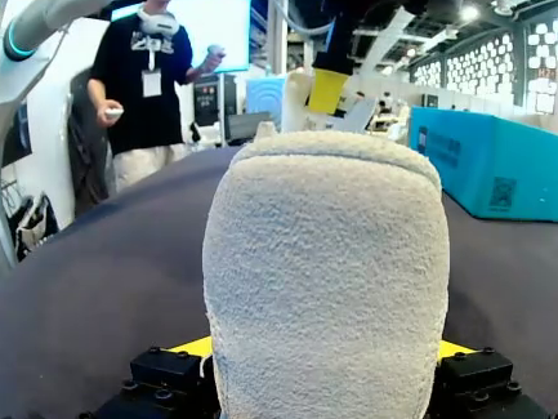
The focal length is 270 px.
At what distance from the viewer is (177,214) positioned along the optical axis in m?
0.363

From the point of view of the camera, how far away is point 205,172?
0.596 m

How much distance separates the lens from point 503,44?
417.9cm

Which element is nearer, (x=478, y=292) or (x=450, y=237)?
(x=478, y=292)

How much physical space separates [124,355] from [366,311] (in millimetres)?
167

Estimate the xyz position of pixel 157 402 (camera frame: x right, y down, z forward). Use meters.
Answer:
(-0.036, 0.050, 0.054)

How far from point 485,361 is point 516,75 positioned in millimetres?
7734

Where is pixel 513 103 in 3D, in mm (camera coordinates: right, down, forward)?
(5547, -2859, 4441)

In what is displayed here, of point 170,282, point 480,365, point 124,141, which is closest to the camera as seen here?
point 480,365

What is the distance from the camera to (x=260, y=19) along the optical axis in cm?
566.2

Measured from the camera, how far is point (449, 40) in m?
5.572

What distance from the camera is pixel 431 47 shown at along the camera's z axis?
5974 mm

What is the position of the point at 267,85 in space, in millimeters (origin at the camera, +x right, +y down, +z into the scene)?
(-174, -1419, 2897)

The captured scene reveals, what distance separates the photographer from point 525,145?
0.238 m

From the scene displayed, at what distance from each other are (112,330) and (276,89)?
10.245 ft

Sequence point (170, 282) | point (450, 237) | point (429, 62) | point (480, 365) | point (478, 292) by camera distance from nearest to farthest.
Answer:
point (480, 365) < point (478, 292) < point (170, 282) < point (450, 237) < point (429, 62)

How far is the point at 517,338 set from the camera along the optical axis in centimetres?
11.4

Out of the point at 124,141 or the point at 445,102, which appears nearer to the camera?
the point at 124,141

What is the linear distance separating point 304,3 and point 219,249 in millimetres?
7656

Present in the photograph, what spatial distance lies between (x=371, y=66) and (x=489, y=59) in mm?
3372

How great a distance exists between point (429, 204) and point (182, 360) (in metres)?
0.085

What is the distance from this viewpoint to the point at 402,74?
6476mm

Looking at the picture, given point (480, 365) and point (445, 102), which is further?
point (445, 102)
